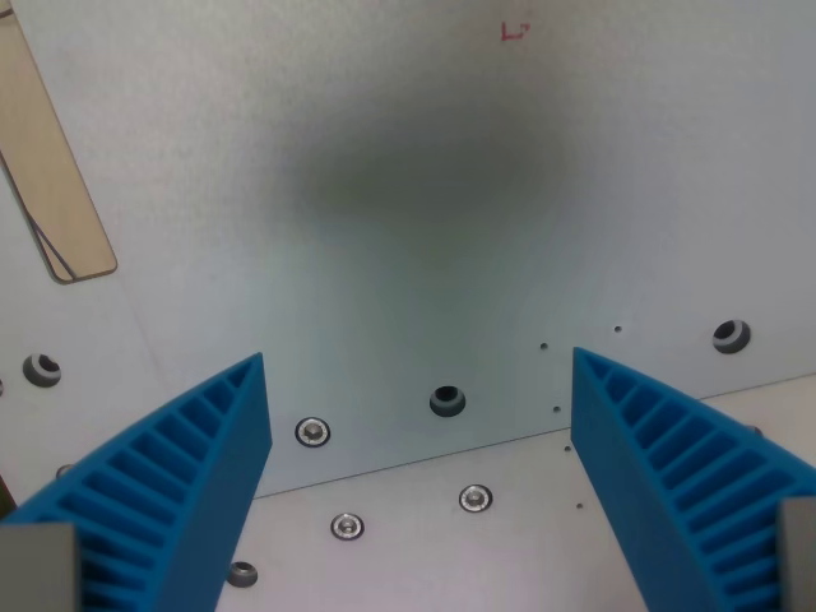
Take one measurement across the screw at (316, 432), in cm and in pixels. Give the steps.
Actual size ≈ 1.7 cm
Endpoints: (295, 432), (329, 432)
Size in the image = 329 − 295 = 34 px
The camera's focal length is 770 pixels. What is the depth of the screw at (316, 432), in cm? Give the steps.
Distance = focal length × actual size ÷ size in the image = 770 × 1.7 ÷ 34 = 38.5 cm
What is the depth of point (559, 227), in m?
0.341
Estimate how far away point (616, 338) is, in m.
0.368
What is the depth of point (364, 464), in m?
0.397
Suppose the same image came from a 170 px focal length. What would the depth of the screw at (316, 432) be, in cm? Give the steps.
Distance = focal length × actual size ÷ size in the image = 170 × 1.7 ÷ 34 = 8.5 cm
